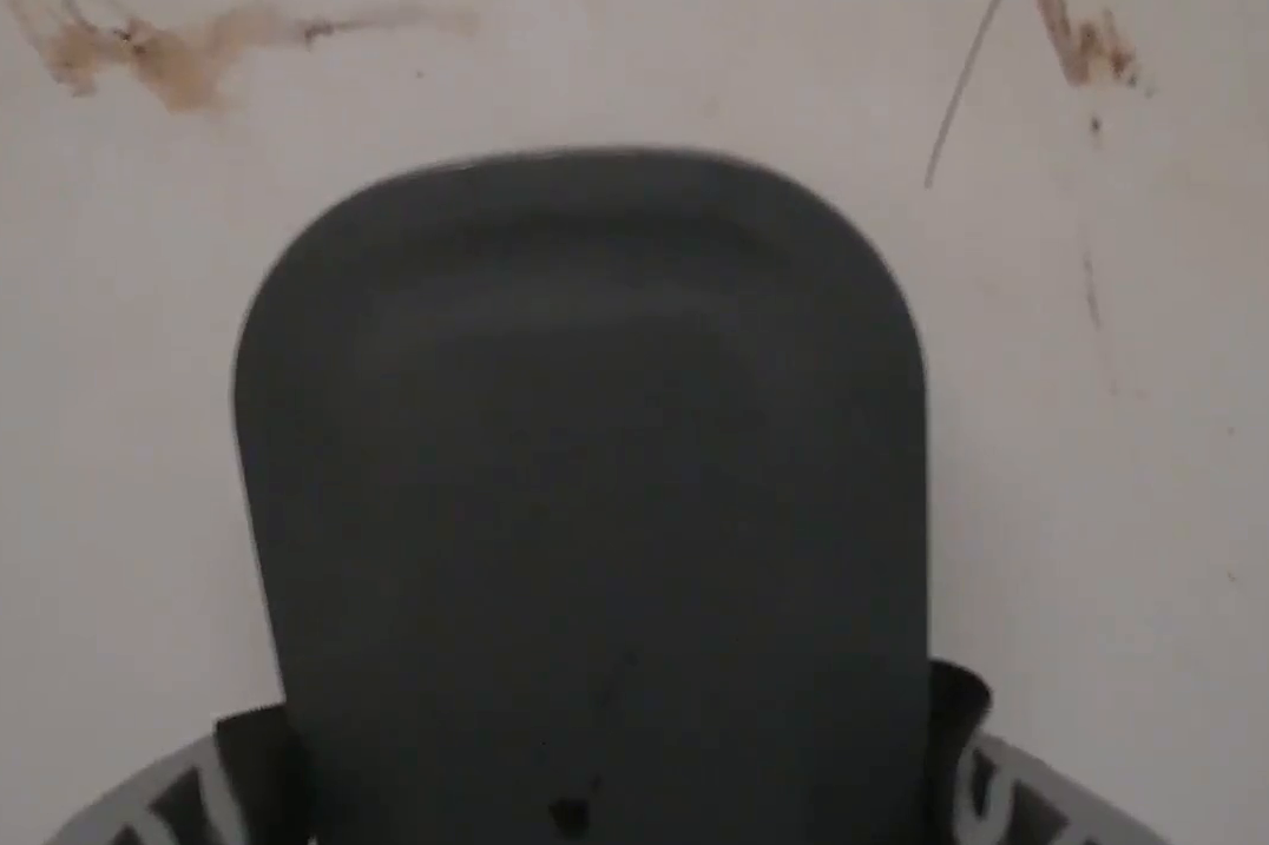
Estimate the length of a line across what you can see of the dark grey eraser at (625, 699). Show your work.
Physical size ≈ 5.8 cm
Edge pixels: (294, 746), (927, 657)
Size in pixels = √((927 − 294)² + (746 − 657)²) = 639 px
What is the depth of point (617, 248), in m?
0.090
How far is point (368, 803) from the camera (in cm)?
10.6
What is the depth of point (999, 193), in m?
0.109
